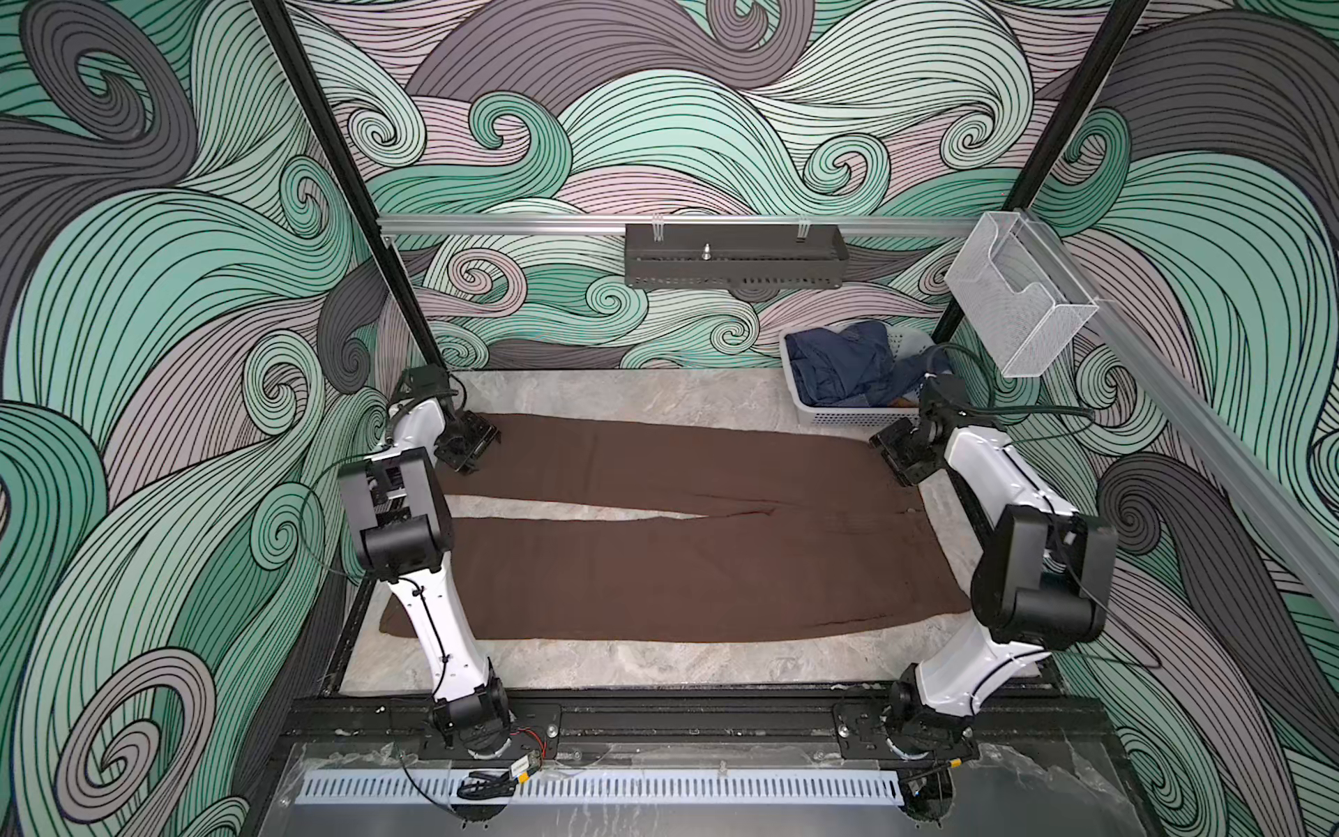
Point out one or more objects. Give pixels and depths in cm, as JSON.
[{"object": "brown corduroy trousers", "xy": [823, 551], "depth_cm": 92.8}, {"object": "white plastic laundry basket", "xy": [902, 340], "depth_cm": 120.9}, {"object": "black base rail", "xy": [916, 718], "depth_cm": 65.0}, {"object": "blue denim trousers", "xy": [852, 364], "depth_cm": 114.8}, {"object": "white slotted cable duct", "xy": [401, 785], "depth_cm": 70.5}]
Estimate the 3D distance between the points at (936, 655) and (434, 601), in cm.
61.1
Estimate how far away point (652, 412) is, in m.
1.176
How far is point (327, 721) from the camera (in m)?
0.759
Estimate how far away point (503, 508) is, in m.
1.011
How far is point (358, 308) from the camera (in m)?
0.958
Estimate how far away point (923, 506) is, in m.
1.001
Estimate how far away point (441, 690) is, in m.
0.628
